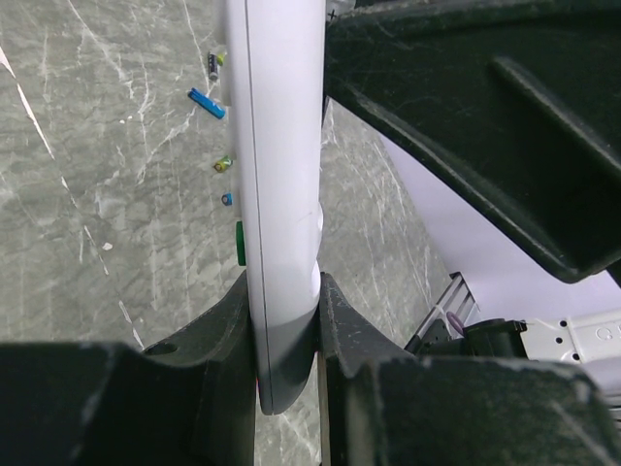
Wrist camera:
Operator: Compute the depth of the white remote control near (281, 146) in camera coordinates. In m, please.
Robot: ~0.072 metres
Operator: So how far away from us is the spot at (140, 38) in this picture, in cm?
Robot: ~38.9 centimetres
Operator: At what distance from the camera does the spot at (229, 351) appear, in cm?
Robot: ~7.3 centimetres
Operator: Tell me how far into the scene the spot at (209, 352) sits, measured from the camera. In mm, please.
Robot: ~74 millimetres
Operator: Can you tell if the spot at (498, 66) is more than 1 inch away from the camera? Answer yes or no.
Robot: Yes
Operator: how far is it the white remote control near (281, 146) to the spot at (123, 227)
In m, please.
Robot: ~0.270 metres
